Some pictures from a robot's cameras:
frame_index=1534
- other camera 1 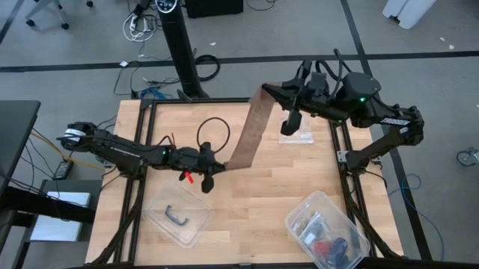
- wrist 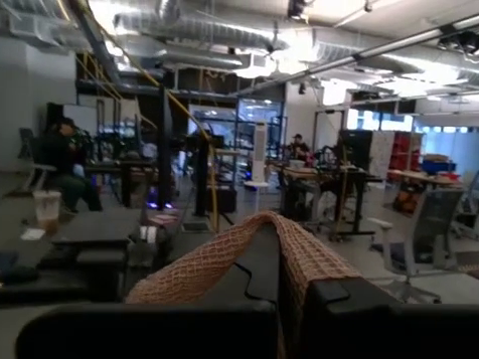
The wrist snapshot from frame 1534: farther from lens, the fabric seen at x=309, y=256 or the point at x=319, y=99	the point at x=319, y=99
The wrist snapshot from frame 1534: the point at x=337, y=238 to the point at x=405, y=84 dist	9.5 feet
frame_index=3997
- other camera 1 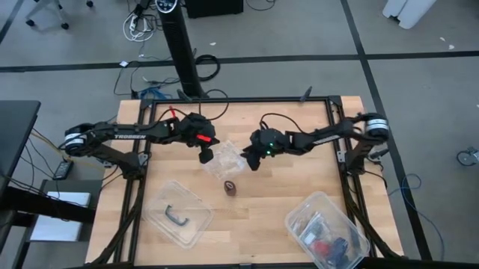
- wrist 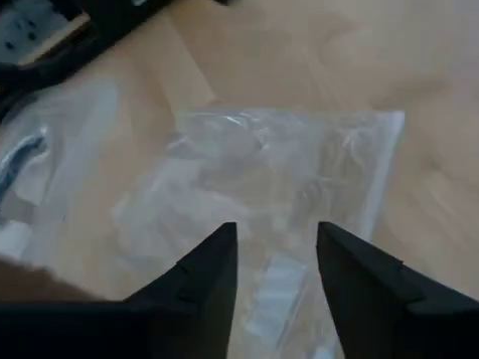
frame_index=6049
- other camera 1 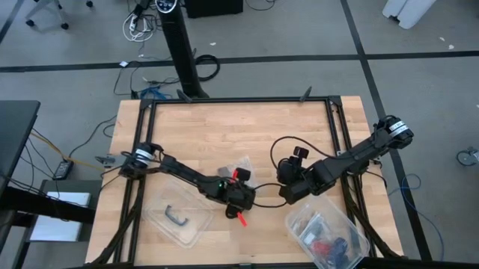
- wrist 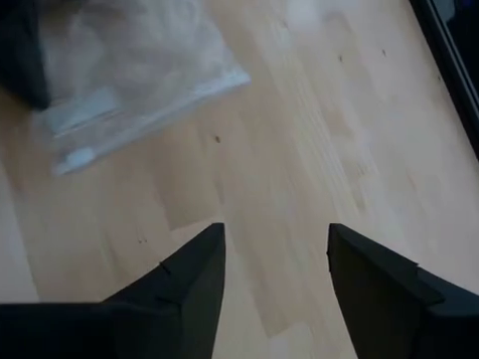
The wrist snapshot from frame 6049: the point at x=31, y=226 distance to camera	0.7 feet
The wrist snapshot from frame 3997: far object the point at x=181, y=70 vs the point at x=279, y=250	the point at x=181, y=70
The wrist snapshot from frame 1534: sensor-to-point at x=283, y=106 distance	18.4 feet
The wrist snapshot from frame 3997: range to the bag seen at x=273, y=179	0.7 feet
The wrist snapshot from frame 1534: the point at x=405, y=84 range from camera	17.2 feet
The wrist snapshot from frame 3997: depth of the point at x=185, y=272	0.2 feet
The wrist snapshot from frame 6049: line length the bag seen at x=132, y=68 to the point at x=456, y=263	1.2 feet
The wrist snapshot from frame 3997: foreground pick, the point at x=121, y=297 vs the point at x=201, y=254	the point at x=201, y=254
